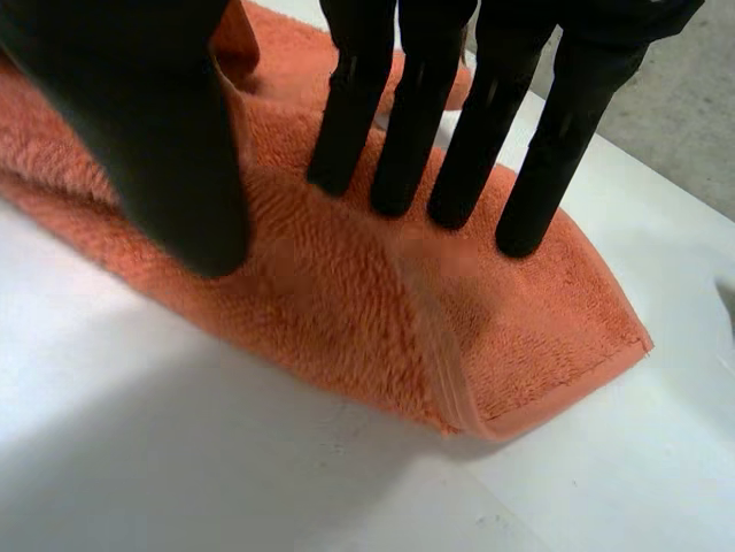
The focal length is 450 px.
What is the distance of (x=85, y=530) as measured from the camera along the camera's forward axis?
0.310 feet

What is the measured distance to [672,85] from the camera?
1.627ft

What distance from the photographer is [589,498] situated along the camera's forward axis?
0.14 m

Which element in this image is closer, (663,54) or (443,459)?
(443,459)

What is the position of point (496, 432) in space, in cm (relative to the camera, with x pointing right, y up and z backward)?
(4.1, -4.9, -13.8)

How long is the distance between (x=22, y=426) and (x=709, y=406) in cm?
25.1

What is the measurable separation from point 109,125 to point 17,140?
0.305ft

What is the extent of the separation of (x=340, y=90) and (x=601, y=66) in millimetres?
68

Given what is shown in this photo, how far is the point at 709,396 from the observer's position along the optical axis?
0.669ft

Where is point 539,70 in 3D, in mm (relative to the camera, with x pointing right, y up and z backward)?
(221, 253, -564)

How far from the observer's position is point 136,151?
2.53 inches

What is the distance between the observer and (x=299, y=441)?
12.0 cm

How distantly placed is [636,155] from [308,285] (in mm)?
558

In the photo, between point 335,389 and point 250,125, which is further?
point 250,125

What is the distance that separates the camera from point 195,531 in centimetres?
10.1

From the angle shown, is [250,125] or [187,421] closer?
[187,421]

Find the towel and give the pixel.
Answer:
[346, 299]

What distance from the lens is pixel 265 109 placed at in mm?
172
